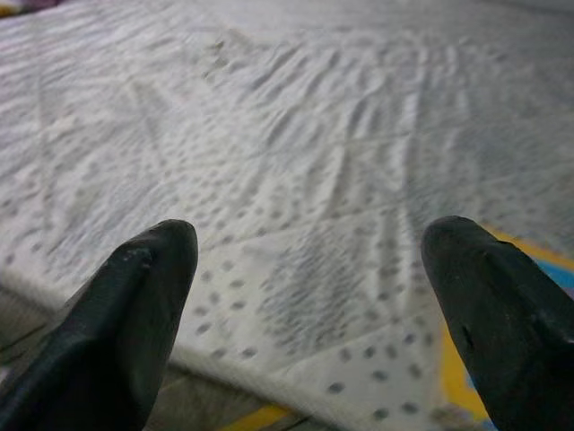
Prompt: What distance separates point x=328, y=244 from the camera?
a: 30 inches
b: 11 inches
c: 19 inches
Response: b

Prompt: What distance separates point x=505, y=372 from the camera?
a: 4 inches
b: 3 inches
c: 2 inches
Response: b

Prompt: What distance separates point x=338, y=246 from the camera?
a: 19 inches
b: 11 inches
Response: b

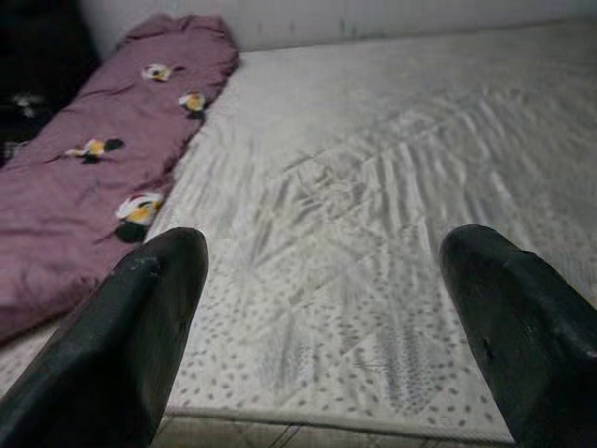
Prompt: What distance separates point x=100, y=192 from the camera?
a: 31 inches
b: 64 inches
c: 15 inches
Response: a

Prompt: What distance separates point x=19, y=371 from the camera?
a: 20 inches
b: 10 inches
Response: a

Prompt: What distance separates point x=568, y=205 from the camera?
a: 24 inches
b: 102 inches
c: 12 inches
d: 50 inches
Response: a

